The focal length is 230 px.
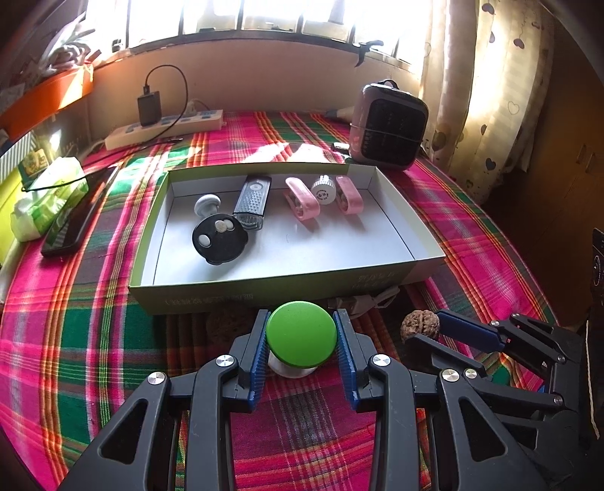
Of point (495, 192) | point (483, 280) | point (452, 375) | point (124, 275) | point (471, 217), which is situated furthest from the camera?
point (495, 192)

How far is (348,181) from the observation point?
242 millimetres

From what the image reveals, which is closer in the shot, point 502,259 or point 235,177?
point 235,177

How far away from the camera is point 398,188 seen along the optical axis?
0.308 meters

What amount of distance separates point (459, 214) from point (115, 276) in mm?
441

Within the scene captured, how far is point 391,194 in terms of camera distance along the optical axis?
23.7cm

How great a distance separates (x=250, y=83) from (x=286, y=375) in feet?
1.888

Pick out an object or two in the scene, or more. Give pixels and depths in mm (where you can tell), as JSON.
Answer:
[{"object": "black disc", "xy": [219, 238], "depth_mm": 172}, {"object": "dark phone", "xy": [76, 215]}, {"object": "power strip", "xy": [166, 130], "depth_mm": 331}, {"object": "open green box", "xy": [287, 289], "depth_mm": 146}, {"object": "green cap", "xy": [301, 336], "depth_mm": 98}, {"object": "walnut", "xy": [420, 327], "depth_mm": 128}]

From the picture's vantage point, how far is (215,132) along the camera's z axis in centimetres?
36.3

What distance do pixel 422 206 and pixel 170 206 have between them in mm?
315

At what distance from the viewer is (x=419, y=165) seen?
0.402m

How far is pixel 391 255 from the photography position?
0.213m

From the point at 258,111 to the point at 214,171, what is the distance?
1.177 feet

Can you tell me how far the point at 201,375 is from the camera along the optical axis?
68 mm

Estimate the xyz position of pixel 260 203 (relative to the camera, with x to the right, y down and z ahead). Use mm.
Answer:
(-37, -46, 198)

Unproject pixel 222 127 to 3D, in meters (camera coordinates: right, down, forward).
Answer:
(-0.156, -0.255, 0.388)

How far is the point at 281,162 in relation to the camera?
0.230 m

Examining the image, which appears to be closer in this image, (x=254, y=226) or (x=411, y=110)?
(x=254, y=226)
